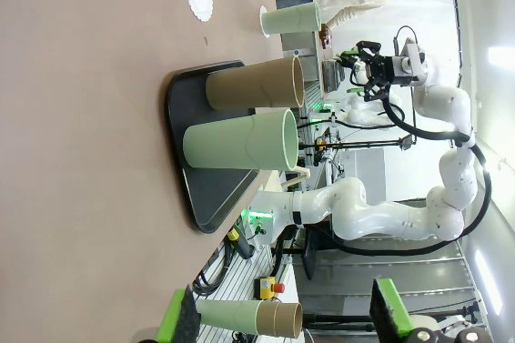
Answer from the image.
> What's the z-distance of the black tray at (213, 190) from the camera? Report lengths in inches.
23.5 in
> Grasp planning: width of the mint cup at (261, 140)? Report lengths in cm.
6.9 cm
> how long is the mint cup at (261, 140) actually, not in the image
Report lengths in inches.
6.6 in
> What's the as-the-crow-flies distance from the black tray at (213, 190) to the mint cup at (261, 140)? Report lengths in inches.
8.7 in
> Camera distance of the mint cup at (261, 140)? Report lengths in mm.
416 mm
